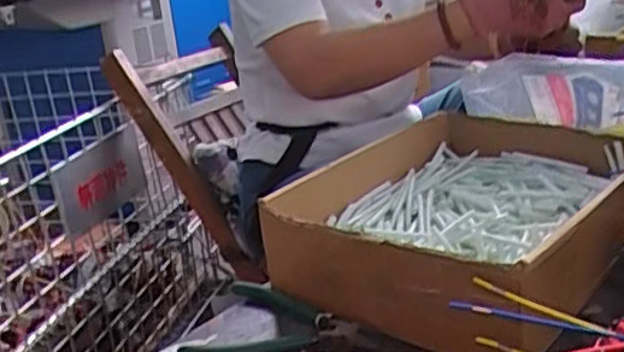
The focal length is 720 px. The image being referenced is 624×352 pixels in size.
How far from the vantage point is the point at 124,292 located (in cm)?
125.5

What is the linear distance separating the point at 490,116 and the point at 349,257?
336mm

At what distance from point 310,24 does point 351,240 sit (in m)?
0.49

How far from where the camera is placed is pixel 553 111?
31.57 inches

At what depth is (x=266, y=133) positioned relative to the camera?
114.7cm

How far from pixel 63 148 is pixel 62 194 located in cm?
34.6

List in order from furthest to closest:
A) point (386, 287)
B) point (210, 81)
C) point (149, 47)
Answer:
1. point (149, 47)
2. point (210, 81)
3. point (386, 287)

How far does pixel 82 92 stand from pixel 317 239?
3.902ft

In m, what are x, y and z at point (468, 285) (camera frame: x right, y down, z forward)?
(0.106, 0.074, 0.486)

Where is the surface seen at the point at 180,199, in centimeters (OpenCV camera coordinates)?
(-26.0, 4.7, 143.0)

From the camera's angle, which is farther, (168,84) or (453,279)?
(168,84)

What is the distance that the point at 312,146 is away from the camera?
1094 millimetres

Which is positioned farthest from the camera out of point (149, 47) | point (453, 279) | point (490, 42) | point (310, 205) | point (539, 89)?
point (149, 47)

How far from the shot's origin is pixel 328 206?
683 millimetres

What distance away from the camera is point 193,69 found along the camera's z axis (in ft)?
4.73

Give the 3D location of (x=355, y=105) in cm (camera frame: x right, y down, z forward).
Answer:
(6.7, -10.7, 109.6)

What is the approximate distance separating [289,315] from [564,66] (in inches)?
15.18

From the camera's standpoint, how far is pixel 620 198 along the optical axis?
584 mm

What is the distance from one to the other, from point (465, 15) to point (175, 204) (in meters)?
0.77

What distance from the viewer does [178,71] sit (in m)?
1.37

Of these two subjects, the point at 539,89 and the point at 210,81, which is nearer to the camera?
the point at 539,89

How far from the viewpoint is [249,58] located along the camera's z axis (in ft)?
3.62
